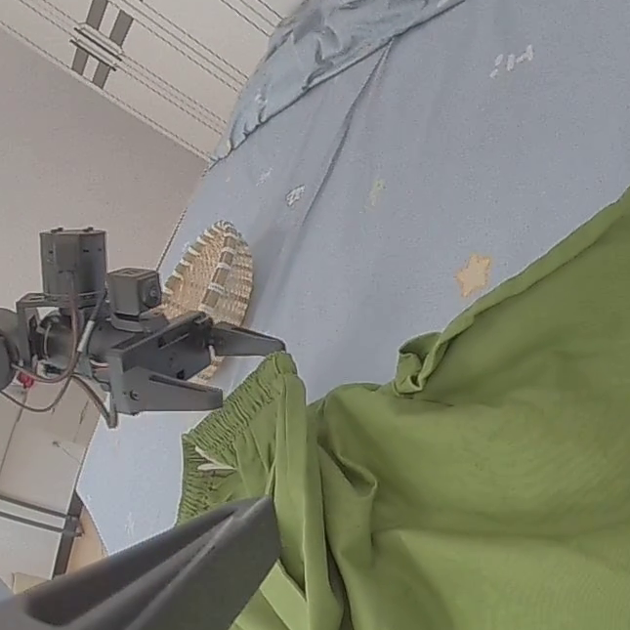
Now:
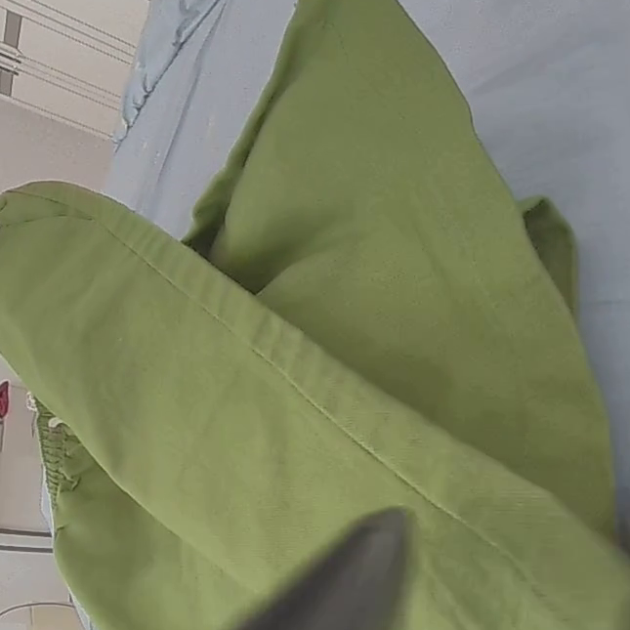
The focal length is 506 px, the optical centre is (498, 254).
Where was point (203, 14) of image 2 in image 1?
[341, 69]
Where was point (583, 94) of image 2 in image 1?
out of view
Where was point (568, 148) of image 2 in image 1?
out of view
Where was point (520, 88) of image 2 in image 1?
out of view
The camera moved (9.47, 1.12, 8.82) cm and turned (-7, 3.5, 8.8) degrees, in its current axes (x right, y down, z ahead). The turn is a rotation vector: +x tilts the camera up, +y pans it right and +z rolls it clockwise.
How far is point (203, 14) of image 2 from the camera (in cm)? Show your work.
Match in image 1: (341, 69)
Lens distortion: too large to triangulate
Depth by eye ≈ 72.3 cm
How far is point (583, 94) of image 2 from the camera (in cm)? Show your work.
Match in image 1: out of view, so can't triangulate
Depth by eye ≈ 14.5 cm
